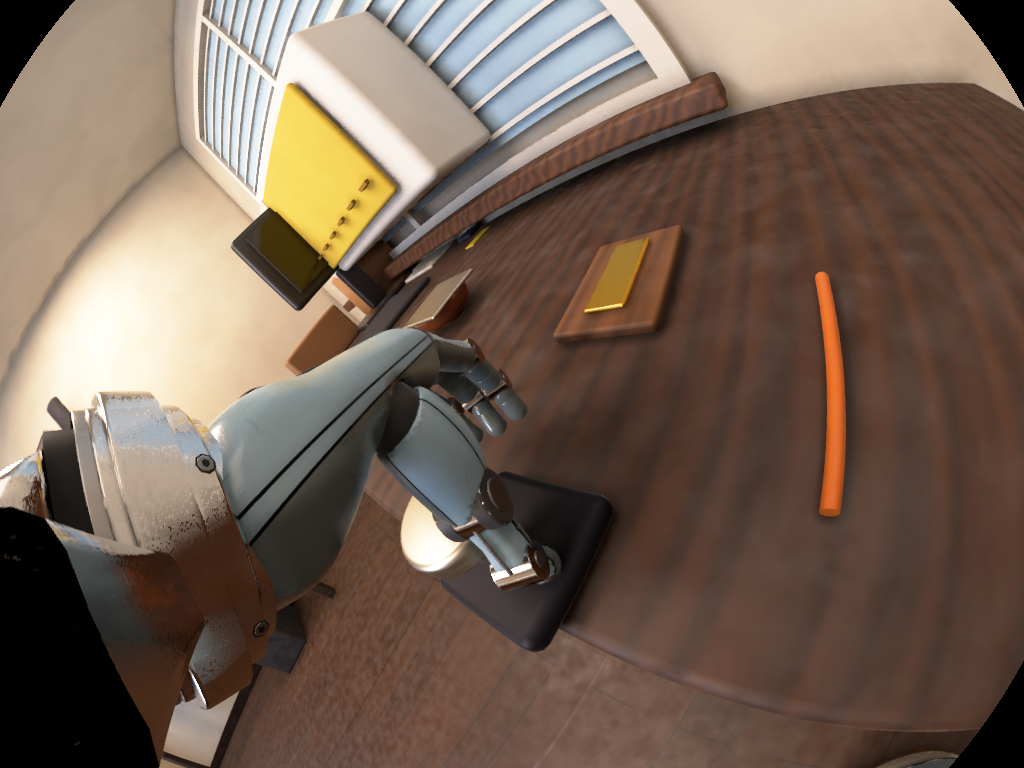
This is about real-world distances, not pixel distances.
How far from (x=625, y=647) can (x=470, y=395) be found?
6.98 inches

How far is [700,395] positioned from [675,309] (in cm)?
8.5

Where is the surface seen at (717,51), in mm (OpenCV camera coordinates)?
(364, -588, 340)

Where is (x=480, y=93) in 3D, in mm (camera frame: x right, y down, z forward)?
(-71, -657, 601)

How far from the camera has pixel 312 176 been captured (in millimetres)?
683

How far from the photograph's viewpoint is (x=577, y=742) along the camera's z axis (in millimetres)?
540

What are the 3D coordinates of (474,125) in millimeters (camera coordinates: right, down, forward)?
(-85, -587, 644)

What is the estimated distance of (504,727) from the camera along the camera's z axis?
0.662 meters

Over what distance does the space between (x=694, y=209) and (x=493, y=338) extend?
0.890 ft

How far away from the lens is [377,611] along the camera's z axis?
129.6 centimetres

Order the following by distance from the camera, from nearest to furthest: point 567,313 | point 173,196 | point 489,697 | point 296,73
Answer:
point 567,313, point 296,73, point 489,697, point 173,196

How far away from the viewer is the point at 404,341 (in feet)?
0.413

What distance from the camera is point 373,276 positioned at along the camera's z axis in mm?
1243

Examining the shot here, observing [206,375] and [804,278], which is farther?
[206,375]

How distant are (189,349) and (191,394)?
0.894ft

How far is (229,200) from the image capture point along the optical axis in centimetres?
155.9

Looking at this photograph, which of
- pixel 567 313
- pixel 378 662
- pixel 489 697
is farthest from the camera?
pixel 378 662

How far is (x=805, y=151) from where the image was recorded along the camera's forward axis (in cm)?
23.4

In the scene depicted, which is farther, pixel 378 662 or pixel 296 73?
pixel 378 662

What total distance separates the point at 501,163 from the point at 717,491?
0.919 metres

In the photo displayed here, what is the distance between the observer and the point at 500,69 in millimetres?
531

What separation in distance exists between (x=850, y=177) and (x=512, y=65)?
0.658m
